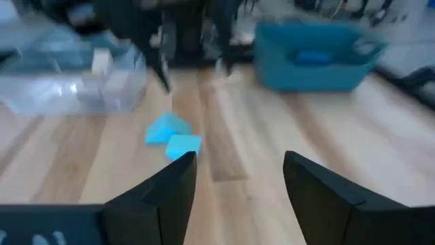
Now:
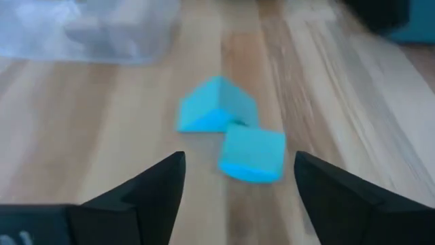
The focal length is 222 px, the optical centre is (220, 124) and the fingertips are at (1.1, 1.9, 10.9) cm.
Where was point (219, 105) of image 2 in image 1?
[166, 126]
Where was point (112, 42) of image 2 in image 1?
[105, 100]
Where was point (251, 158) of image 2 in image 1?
[183, 149]
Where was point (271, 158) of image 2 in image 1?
[194, 149]
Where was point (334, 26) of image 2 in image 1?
[241, 85]
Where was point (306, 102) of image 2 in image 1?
[220, 126]
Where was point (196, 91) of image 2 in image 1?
[154, 123]
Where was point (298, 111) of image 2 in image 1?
[215, 132]
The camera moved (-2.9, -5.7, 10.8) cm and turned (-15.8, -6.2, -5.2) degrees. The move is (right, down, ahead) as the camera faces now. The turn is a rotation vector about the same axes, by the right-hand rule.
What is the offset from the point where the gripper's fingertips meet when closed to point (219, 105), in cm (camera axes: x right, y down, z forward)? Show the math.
Match in image 1: (166, 126)
Lens distortion: small
With the camera's turn undone = (166, 126) rotated by (15.8, 6.2, 5.2) degrees = (192, 60)
Disparity in y = 60 - 105 = -45 px
Pixels from centre = 60 - 124 = -64 px
Depth = (focal length * move down - pixels from centre * move ahead) / disparity = (222 * (-5.7) - (-64) * 10.8) / (-45) = (-1265.4 - (-691.2)) / (-45) = -574.2 / (-45) = 12.8 cm
Right of the camera = (x - centre x) * depth / focal length = (219 - 220) * 12.8 / 222 = -0.1 cm
Down from the camera = (y - centre y) * depth / focal length = (105 - 124) * 12.8 / 222 = -1.1 cm
Offset = (right, down, depth) - fingertips = (-0.1, -1.1, 12.8) - (1.1, 1.9, 10.9) = (-1.2, -3.0, 1.9) cm
Between the fingers? no
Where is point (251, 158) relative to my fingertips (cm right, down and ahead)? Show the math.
Match in image 1: (183, 149)
Lens distortion: small
With the camera's turn undone = (183, 149) rotated by (15.8, 6.2, 5.2) degrees = (208, 85)
Disparity in y = 85 - 158 = -73 px
Pixels from centre = 85 - 124 = -39 px
Depth = (focal length * move down - pixels from centre * move ahead) / disparity = (222 * (-5.7) - (-39) * 10.8) / (-73) = (-1265.4 - (-421.2)) / (-73) = -844.2 / (-73) = 11.6 cm
Right of the camera = (x - centre x) * depth / focal length = (251 - 220) * 11.6 / 222 = 1.6 cm
Down from the camera = (y - centre y) * depth / focal length = (158 - 124) * 11.6 / 222 = 1.8 cm
Offset = (right, down, depth) - fingertips = (1.6, 1.8, 11.6) - (1.1, 1.9, 10.9) = (0.5, -0.1, 0.7) cm
Between the fingers? maybe
